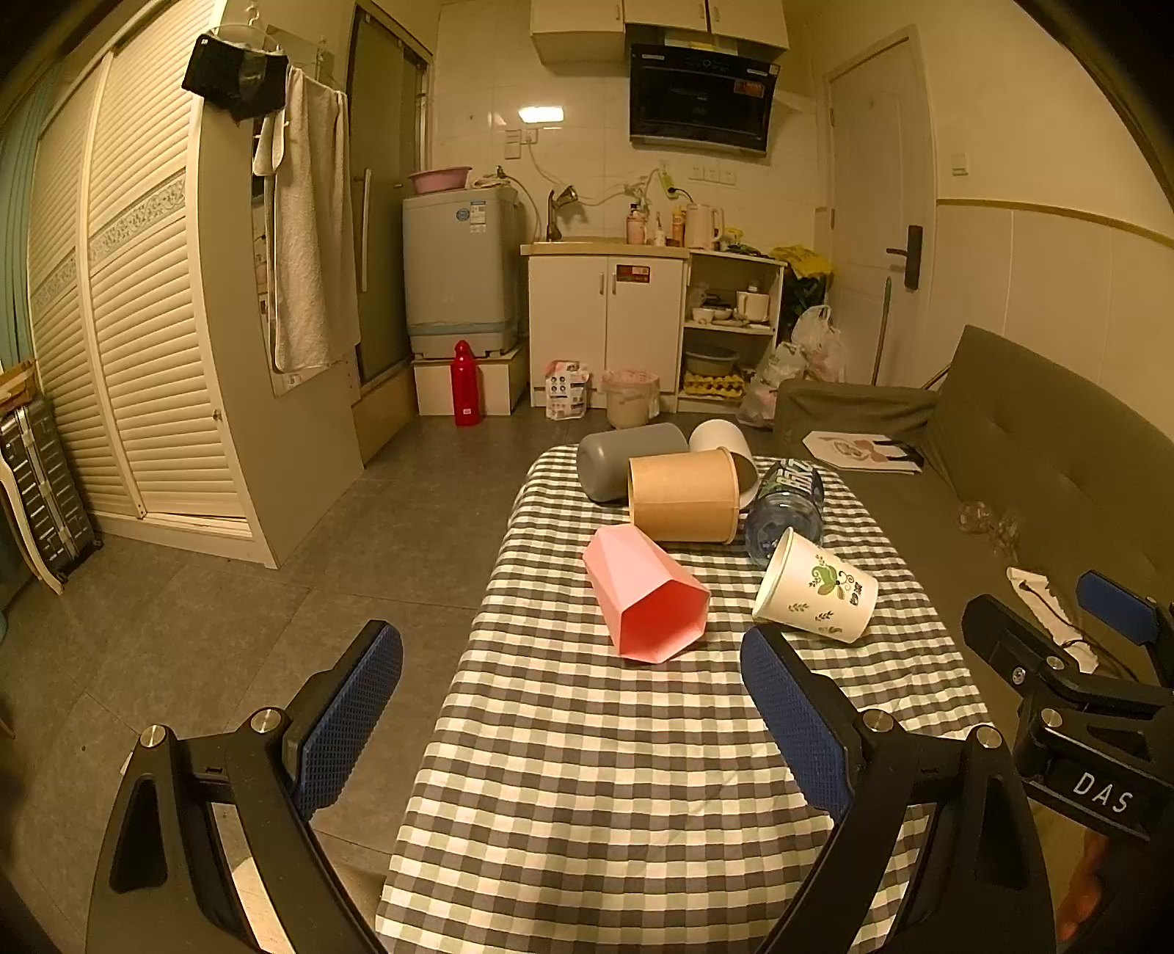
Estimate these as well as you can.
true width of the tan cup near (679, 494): 9.1 cm
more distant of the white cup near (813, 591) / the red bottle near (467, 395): the red bottle
